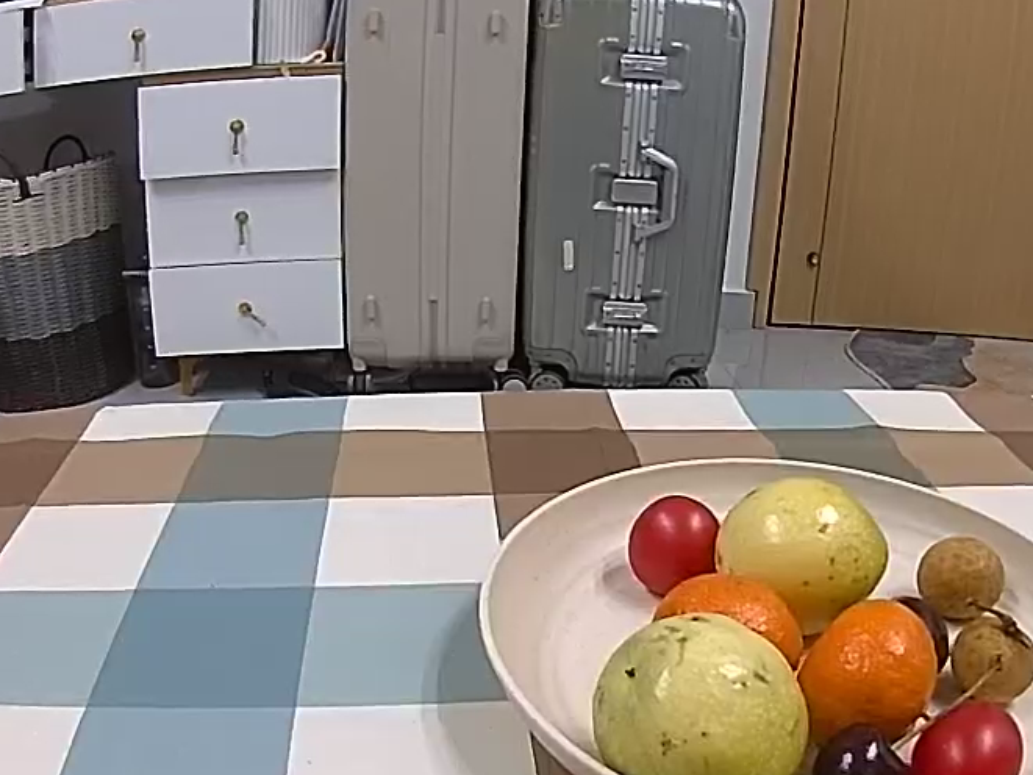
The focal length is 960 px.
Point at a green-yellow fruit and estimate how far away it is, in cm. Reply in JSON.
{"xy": [697, 711], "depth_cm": 23.1}
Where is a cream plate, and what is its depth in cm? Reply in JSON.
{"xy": [558, 605], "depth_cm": 34.4}
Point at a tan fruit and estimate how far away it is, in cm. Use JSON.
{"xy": [958, 569], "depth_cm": 34.6}
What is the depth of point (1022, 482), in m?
0.495
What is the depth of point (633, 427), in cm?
52.1
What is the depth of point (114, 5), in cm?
138.4
